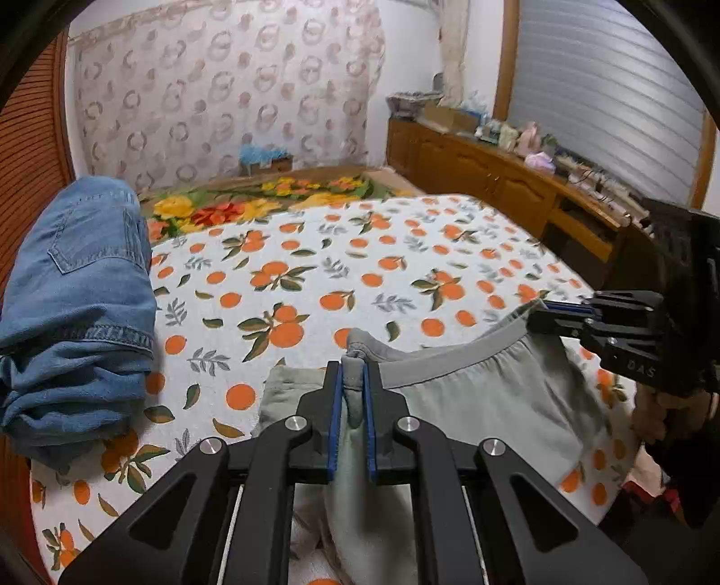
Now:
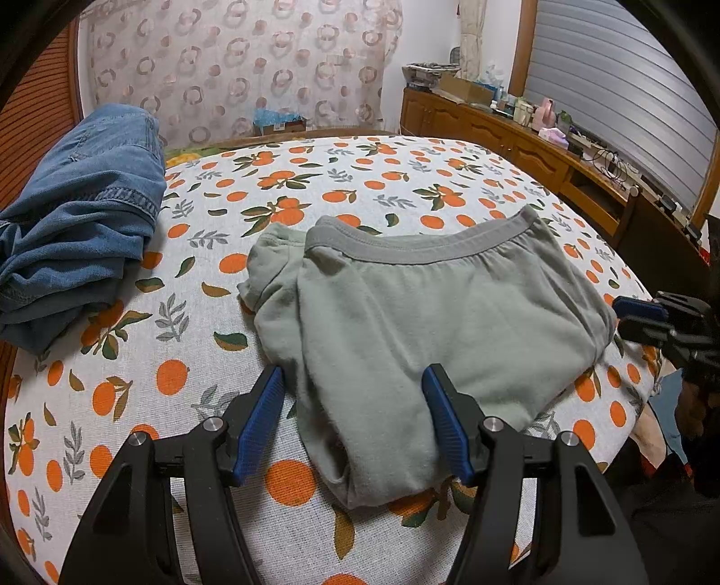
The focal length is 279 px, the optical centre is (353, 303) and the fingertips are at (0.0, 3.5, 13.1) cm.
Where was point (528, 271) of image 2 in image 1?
[528, 375]
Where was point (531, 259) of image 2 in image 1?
[531, 362]
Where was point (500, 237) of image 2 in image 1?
[502, 343]
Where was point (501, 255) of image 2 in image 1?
[507, 358]
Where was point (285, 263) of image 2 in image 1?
[294, 414]
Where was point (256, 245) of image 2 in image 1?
[264, 395]
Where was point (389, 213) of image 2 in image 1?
[389, 322]
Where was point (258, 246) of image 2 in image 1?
[266, 397]
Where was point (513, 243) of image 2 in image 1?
[515, 346]
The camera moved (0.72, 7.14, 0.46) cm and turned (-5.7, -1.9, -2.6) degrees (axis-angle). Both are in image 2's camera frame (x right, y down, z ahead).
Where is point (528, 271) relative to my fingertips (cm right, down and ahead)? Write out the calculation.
Match in image 1: (528, 375)
Lens distortion: too large to triangulate
Depth: about 15.9 cm
Right of the camera: about 11.7 cm
Down from the camera: about -2.2 cm
Offset = (right, down, depth) - fingertips = (11.7, -2.2, 15.9) - (0.0, 3.5, 13.1) = (11.7, -5.7, 2.8) cm
Would the fingertips close on that exact spot? no
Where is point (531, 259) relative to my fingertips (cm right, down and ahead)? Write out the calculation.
Match in image 1: (531, 362)
Lens distortion: too large to triangulate
Depth: about 16.3 cm
Right of the camera: about 12.4 cm
Down from the camera: about -3.1 cm
Offset = (right, down, depth) - fingertips = (12.4, -3.1, 16.3) - (0.0, 3.5, 13.1) = (12.4, -6.6, 3.2) cm
Would the fingertips close on that exact spot? no
